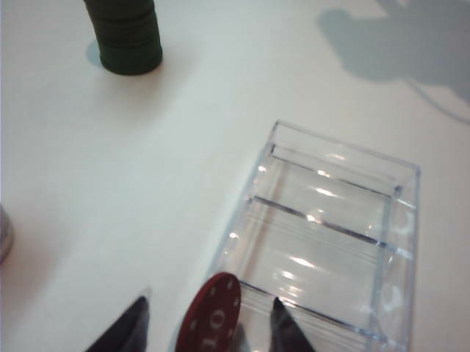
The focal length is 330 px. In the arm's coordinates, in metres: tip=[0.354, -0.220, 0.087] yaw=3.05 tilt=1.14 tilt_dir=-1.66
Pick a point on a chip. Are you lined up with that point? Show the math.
Chip: at (213, 320)
Going straight down, the gripper lands at: (212, 325)
Error right in the image ≈ 0.000 m
Error up in the image ≈ 0.002 m
Image right, in the arm's axes = (cos(yaw), sin(yaw)) = (cos(3.05), sin(3.05)) = (-0.996, 0.091)
Image up, in the arm's axes = (-sin(yaw), cos(yaw)) = (-0.091, -0.996)
Move = error right * image right + error up * image up = 0.000 * (-0.996, 0.091) + 0.002 * (-0.091, -0.996) = (0.000, -0.002) m
Target = tip + move = (0.354, -0.220) + (0.000, -0.002) = (0.354, -0.222) m
Length of the move = sqrt(0.000^2 + (-0.002)^2) = 0.002 m
Lined up (within 0.02 m)? 0.002 < 0.02, so yes
